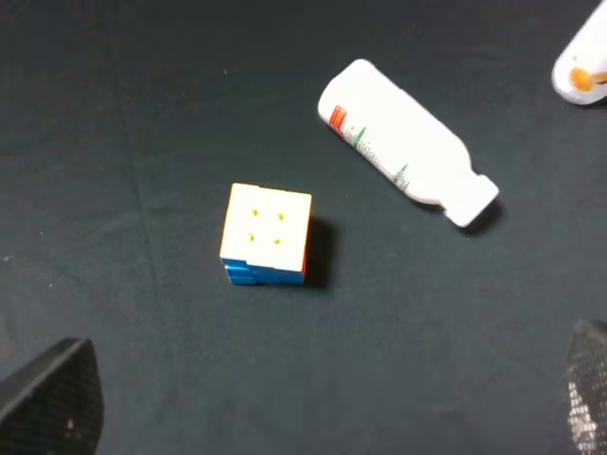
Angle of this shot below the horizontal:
73 deg
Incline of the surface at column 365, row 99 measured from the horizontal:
12 deg
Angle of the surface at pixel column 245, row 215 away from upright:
89 deg
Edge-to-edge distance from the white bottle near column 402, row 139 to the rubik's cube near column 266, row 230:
7 cm
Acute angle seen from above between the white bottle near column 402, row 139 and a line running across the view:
43 deg
